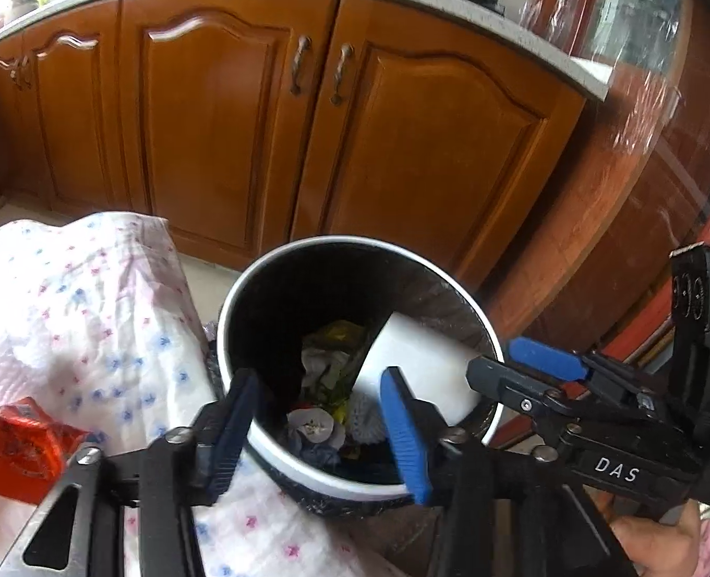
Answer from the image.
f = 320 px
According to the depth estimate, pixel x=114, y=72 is 409 millimetres from the camera.
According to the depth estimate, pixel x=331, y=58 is 410 millimetres from the camera.
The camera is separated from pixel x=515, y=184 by 506 millimetres.
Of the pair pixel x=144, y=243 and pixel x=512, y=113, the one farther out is pixel x=512, y=113.
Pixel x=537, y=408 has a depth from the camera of 114 millimetres.
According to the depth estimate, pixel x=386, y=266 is 270 millimetres from the camera.
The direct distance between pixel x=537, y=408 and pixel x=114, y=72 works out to 807 millimetres.
